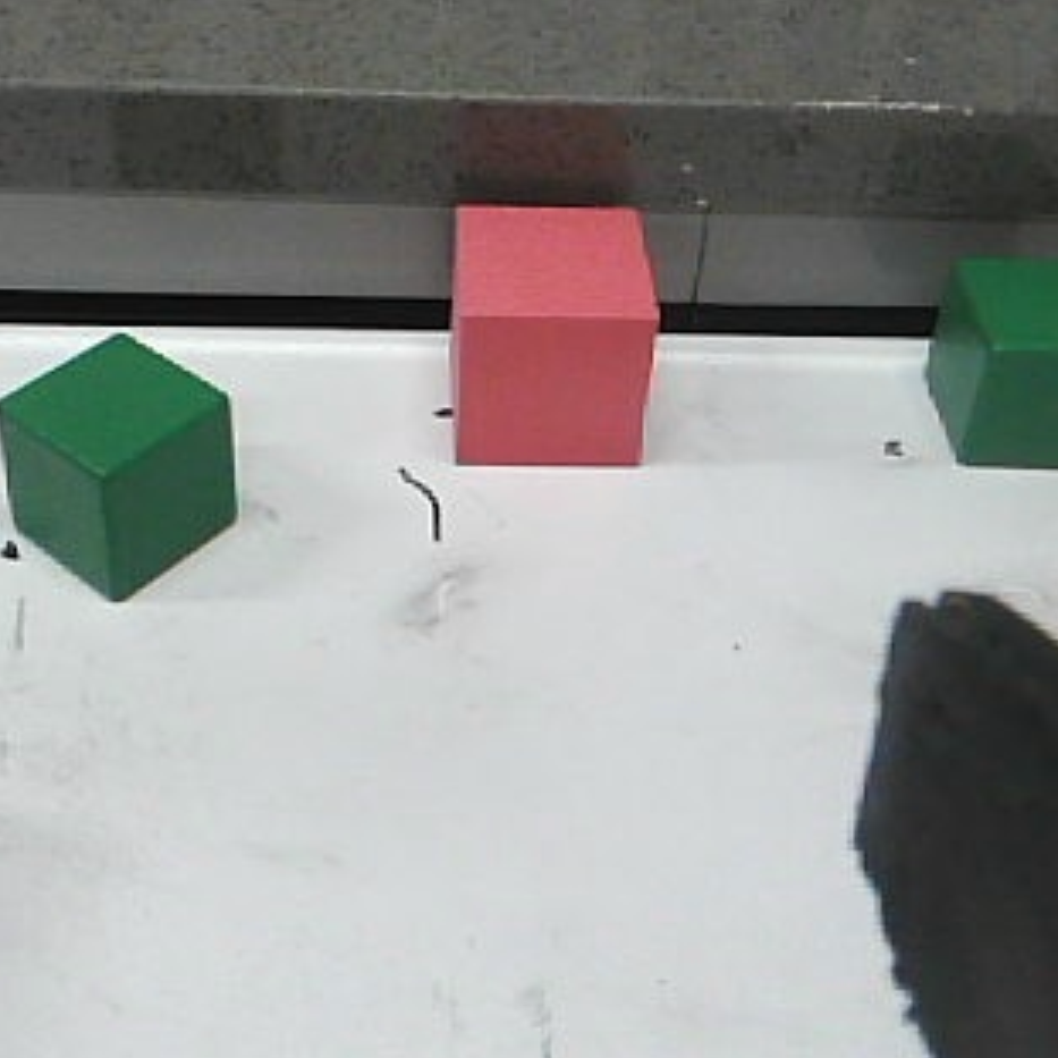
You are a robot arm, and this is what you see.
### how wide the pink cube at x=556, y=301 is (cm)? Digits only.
6.0

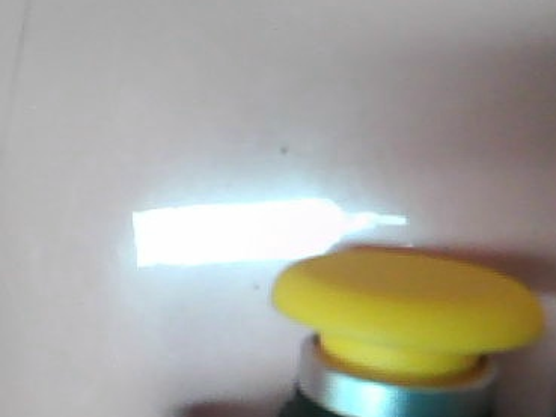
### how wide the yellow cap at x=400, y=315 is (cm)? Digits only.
3.5

